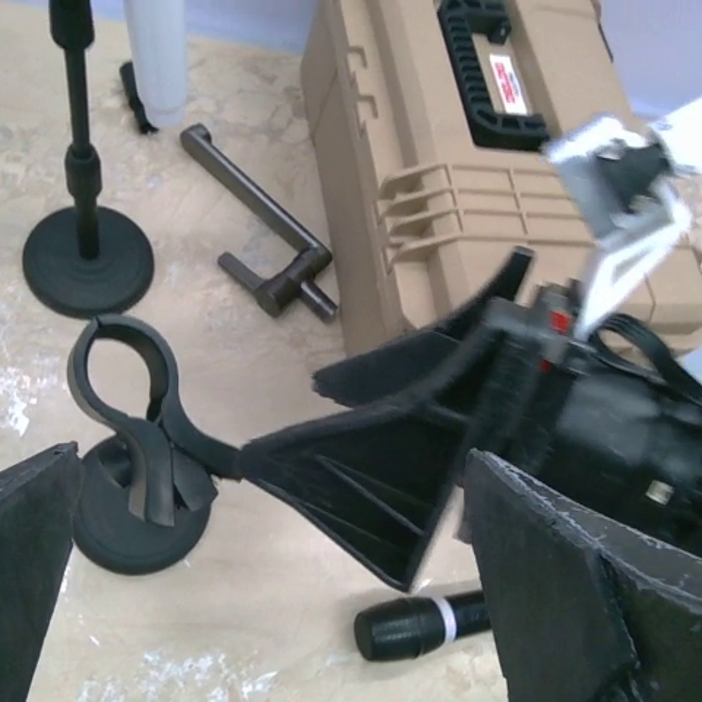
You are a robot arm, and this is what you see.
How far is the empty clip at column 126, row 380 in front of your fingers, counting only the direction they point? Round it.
It's 25 cm.
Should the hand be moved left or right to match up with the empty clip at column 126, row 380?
Looks like left.
